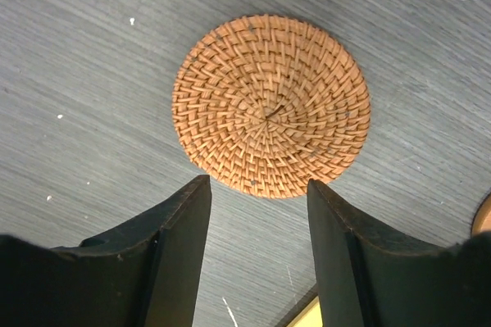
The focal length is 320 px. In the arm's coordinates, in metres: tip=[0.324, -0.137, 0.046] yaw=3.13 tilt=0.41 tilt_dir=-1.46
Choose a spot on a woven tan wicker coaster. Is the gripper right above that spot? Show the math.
Woven tan wicker coaster: pixel (270, 106)
Going straight down, the gripper lands at: (260, 163)
Error right in the image ≈ 0.005 m
Error up in the image ≈ 0.031 m
Image right, in the arm's axes = (cos(yaw), sin(yaw)) = (cos(3.13), sin(3.13)) = (-1.000, 0.012)
Image up, in the arm's axes = (-sin(yaw), cos(yaw)) = (-0.012, -1.000)
Move = error right × image right + error up × image up = 0.005 × (-1.000, 0.012) + 0.031 × (-0.012, -1.000) = (-0.005, -0.031) m
New position = tip + move = (0.324, -0.137) + (-0.005, -0.031) = (0.319, -0.168) m
Length of the move = √((-0.005)² + (-0.031)²) = 0.031 m
Lined up (within 0.02 m)? 0.031 ≥ 0.02, so no
